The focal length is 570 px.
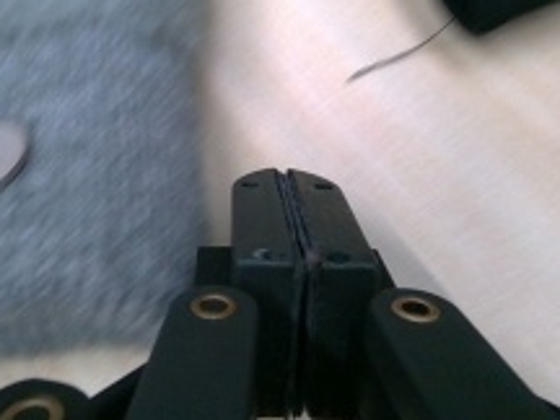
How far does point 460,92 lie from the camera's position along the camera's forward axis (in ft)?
0.44

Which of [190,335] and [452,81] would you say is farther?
[452,81]

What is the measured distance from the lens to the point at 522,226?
0.12 meters

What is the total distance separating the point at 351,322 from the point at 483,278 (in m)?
0.06

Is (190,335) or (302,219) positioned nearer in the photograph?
(190,335)

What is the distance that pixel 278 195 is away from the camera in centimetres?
9.4

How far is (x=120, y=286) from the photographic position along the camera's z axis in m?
0.10

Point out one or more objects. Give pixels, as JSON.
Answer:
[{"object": "loose thread", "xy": [403, 55]}]

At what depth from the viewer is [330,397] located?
7.9 centimetres

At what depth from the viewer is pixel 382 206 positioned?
0.13 meters

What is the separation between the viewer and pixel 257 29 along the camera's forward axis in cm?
14.0

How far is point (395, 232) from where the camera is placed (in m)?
0.12

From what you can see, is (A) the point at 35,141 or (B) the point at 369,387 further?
(A) the point at 35,141

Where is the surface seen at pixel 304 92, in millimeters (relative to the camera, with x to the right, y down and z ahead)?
(6, -28, 135)

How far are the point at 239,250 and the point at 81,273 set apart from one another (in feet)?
0.12

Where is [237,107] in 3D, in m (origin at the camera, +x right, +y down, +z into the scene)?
(-0.010, -0.025, 0.134)

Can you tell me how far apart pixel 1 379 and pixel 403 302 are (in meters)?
0.09

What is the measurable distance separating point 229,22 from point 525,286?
3.59 inches
